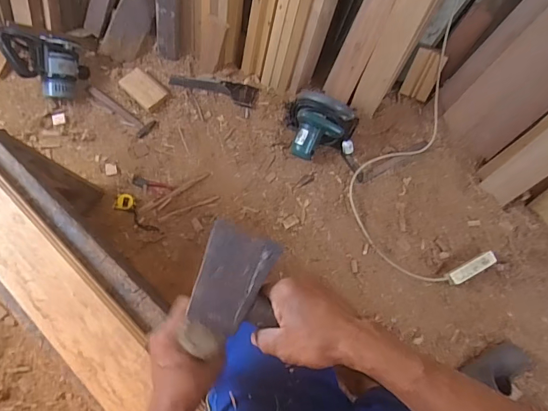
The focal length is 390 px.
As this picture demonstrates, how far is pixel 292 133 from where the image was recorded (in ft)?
4.646

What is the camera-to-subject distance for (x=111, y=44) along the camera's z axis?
1.489 m

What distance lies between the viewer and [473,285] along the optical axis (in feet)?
4.176

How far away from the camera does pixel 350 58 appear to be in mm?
1288

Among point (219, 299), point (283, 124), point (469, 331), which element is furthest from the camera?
point (283, 124)

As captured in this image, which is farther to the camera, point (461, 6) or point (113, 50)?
point (113, 50)

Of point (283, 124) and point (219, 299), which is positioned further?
point (283, 124)

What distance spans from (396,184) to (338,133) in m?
0.268

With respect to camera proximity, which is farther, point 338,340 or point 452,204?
point 452,204

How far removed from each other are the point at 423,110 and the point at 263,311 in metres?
1.248

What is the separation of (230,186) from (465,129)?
842mm

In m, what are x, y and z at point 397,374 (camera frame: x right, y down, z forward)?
(0.109, 0.150, 0.348)

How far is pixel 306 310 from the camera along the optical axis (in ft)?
1.256

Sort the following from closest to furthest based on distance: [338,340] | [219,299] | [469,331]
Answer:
[338,340]
[219,299]
[469,331]

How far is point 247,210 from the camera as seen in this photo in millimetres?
1363

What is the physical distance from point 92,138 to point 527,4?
1.451 meters

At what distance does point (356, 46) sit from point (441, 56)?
326 mm

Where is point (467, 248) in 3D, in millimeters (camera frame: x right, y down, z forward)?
(634, 142, 1291)

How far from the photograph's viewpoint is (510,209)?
4.391 ft

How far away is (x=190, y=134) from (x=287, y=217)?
482 mm

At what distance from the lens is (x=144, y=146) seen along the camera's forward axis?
1429mm

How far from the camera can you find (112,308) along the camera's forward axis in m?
0.633

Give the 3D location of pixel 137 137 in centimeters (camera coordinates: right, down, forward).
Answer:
(-50.1, -25.0, 144.0)
